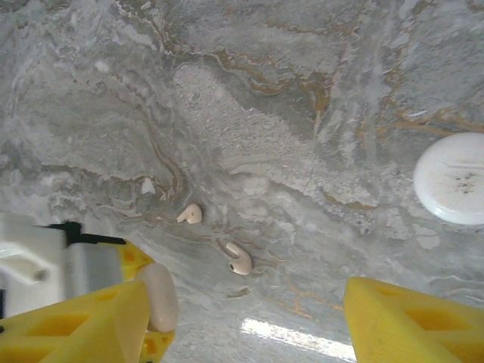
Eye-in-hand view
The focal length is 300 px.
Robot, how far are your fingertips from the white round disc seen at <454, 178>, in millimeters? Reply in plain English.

Straight-line range from the fingertips to the white round disc seen at <454, 178>: 131mm.

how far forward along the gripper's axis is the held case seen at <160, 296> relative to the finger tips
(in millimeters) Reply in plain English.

The held case seen at <160, 296> lies ahead of the gripper tips, along the gripper axis, by 94mm.

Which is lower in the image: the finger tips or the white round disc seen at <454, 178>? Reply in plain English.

The finger tips are lower in the image.

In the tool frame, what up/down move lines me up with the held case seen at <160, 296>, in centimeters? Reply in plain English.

In the gripper's frame, the vertical correction needed to align with the held case seen at <160, 296> is 10.0cm down.

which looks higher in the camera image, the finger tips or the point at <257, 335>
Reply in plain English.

The finger tips are higher in the camera image.

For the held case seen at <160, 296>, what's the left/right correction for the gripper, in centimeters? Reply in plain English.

Compared with the fingertips, the held case seen at <160, 296> sits off to the side by 6.2cm to the left.

